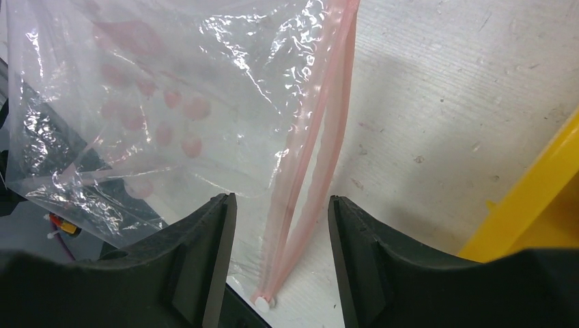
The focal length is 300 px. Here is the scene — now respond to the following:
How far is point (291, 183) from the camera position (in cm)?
23.2

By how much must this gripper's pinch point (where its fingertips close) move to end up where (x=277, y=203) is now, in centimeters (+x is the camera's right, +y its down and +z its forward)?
(-0.5, 1.4, 9.6)

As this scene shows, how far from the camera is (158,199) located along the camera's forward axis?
320mm

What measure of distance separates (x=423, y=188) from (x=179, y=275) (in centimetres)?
16.7

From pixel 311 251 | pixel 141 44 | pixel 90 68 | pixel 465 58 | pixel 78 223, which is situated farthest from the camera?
pixel 78 223

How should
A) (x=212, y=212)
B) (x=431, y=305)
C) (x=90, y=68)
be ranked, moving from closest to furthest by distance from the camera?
1. (x=431, y=305)
2. (x=212, y=212)
3. (x=90, y=68)

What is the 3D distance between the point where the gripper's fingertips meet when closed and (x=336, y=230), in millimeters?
33

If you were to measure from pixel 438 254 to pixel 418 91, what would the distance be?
0.140 metres

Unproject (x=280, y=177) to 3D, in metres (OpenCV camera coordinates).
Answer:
(-0.005, 0.011, 0.242)

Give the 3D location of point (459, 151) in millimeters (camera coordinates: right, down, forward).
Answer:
(106, -8, 182)

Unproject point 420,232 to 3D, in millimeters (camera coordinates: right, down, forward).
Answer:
(89, 46, 197)

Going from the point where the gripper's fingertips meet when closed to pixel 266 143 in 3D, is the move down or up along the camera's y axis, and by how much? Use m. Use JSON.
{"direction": "up", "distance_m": 0.035}

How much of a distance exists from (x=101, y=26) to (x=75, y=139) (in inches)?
5.66

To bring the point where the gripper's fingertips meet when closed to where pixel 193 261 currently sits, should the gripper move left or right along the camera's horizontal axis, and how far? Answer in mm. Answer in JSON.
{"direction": "left", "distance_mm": 24}

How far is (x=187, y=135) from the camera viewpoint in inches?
11.38

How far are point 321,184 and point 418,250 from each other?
0.150 metres

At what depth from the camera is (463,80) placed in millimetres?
177

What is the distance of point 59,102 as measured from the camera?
381 millimetres

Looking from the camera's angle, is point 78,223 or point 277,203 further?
point 78,223

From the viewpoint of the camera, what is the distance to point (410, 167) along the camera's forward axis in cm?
19.6

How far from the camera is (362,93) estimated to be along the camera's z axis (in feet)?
0.676

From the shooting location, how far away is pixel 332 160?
0.726ft

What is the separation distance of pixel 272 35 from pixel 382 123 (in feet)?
0.363

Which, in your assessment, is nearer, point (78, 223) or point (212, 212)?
point (212, 212)

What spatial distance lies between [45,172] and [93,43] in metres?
0.164

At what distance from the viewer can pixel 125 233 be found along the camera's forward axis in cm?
34.7

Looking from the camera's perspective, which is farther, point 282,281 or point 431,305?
point 282,281
